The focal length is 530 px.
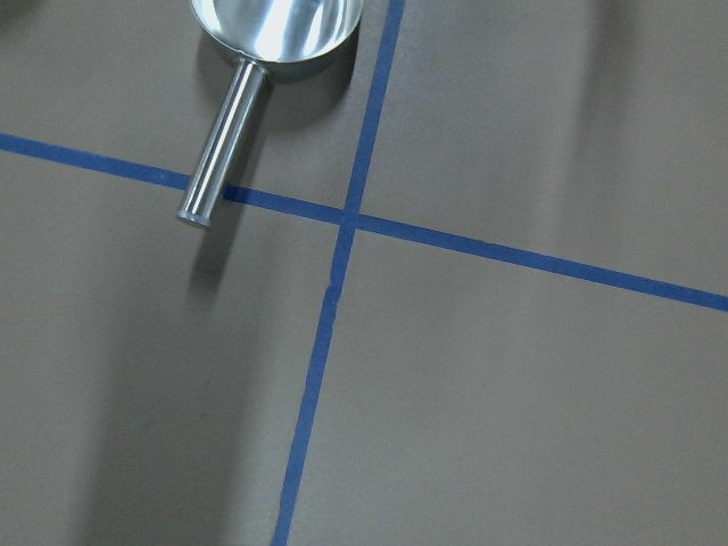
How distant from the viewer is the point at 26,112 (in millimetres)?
321

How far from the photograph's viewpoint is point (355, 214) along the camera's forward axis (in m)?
0.332

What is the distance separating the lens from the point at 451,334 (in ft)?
1.094

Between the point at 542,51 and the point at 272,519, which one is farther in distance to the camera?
the point at 542,51

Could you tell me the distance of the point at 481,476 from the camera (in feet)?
1.087

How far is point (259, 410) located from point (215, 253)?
0.101m

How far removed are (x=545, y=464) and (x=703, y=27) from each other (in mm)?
309

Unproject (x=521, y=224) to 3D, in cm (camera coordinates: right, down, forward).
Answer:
(10.0, -3.0, 33.9)

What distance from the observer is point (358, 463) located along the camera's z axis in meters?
0.327

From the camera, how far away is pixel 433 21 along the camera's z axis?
339mm

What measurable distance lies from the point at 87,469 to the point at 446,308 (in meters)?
0.240

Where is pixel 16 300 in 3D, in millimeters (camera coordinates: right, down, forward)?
(-211, 18, 317)

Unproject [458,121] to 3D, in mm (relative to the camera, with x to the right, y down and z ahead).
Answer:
(60, -97, 338)

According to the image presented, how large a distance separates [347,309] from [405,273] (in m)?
0.043

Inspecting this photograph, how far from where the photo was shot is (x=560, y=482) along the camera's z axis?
334mm

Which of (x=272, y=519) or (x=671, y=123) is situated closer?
(x=272, y=519)

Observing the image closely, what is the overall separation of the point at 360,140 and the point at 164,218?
13.1cm

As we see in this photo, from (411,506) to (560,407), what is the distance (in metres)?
0.113

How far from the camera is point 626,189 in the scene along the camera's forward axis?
1.129 ft

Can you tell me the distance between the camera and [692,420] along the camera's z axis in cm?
34.1
